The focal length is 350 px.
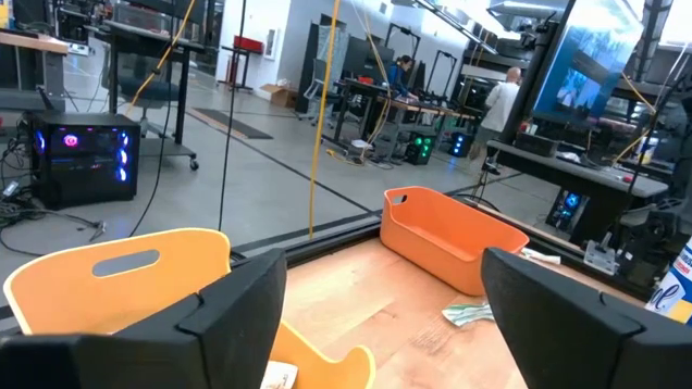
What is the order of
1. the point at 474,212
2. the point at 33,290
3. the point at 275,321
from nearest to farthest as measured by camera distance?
1. the point at 275,321
2. the point at 33,290
3. the point at 474,212

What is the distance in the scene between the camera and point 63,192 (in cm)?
178.4

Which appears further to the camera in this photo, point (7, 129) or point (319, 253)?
point (7, 129)

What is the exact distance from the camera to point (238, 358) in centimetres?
7.3

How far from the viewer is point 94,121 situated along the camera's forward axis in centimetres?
181.4

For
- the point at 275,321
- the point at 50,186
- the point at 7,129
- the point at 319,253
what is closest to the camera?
the point at 275,321

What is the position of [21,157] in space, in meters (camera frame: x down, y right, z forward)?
(-0.209, -1.813, 1.969)

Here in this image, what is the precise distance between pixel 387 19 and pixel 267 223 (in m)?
3.45

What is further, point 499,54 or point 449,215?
point 499,54

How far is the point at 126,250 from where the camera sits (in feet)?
0.86

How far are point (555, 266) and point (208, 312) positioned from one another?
72.8cm

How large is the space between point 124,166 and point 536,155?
6.586 ft

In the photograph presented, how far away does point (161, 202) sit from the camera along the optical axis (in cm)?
211.3

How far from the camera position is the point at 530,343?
0.267ft

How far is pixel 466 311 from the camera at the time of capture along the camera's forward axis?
43.6cm

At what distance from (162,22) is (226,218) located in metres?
1.20

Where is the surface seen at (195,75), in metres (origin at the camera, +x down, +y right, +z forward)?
(-1.736, -2.197, 5.150)

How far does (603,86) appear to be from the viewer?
1225 millimetres

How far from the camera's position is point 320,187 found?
3006 mm

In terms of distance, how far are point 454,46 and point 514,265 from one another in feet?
16.25

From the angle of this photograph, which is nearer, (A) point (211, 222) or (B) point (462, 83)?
(A) point (211, 222)

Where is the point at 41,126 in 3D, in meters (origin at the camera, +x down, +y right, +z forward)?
(-0.319, -1.427, 1.654)

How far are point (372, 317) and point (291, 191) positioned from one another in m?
2.44
